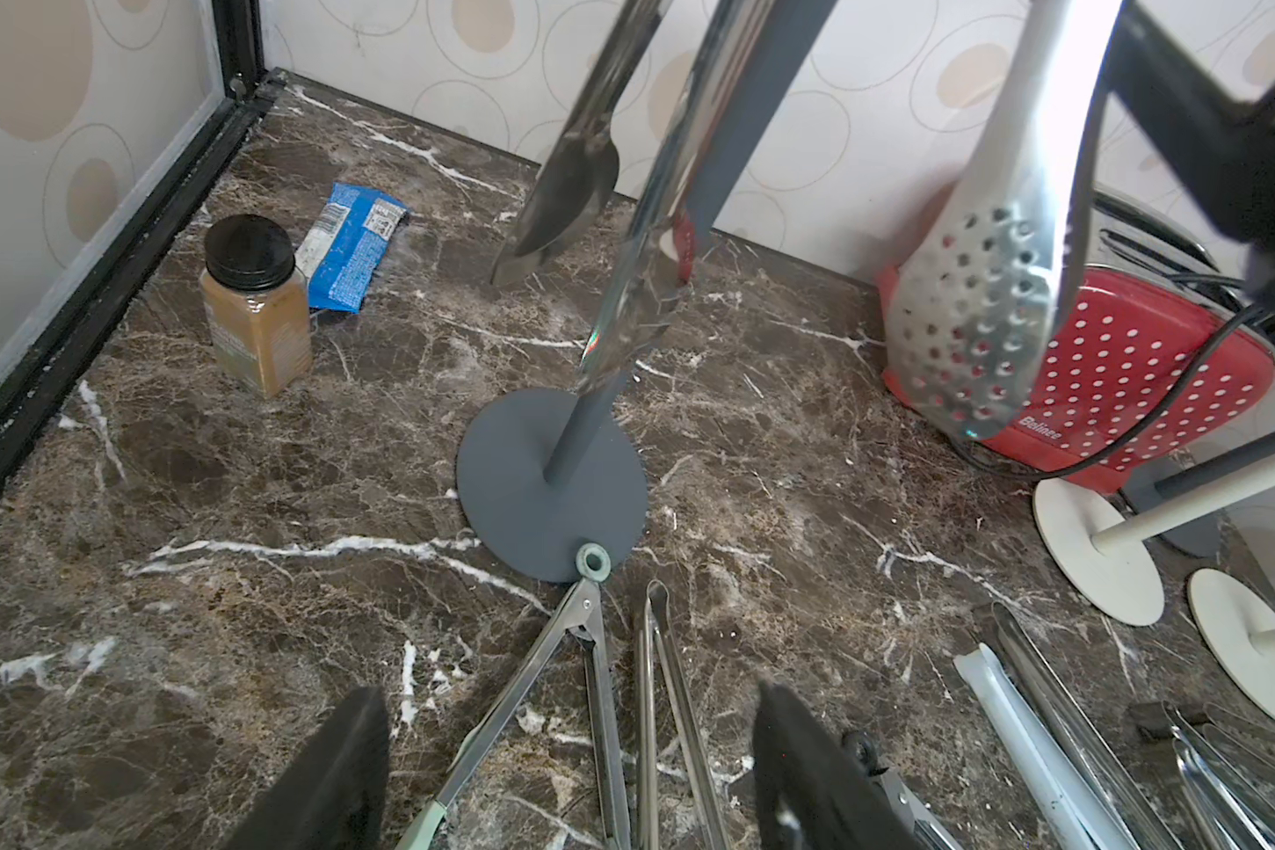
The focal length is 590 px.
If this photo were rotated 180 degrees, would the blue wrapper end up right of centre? yes
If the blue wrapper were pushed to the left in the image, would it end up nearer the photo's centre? no
